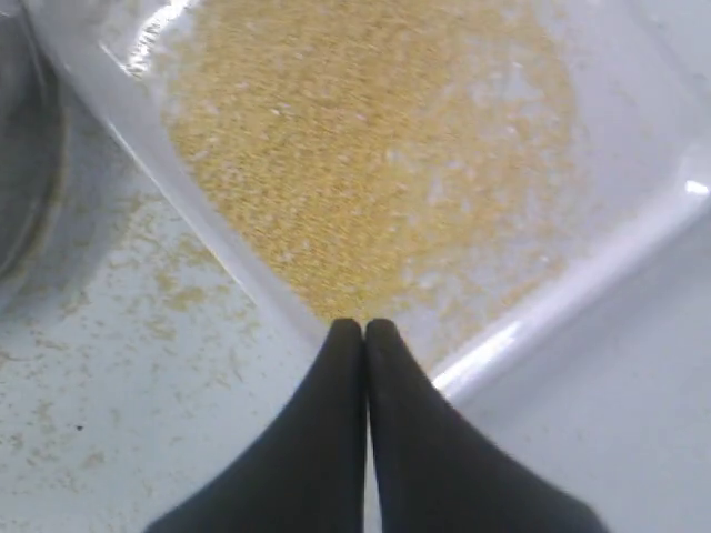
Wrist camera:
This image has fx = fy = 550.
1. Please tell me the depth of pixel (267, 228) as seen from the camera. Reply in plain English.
Close to 0.236 m.
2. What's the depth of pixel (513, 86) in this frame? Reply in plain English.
About 0.228 m.
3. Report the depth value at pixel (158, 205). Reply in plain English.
Estimated at 0.238 m.
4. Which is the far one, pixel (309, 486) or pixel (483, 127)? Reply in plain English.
My answer is pixel (483, 127).
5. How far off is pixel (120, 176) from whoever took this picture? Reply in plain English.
Estimated at 0.238 m.
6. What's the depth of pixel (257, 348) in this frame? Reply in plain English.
Depth: 0.239 m.
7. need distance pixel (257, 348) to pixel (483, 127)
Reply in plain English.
Around 0.136 m, point to point.
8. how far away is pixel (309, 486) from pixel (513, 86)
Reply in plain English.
roughly 0.200 m
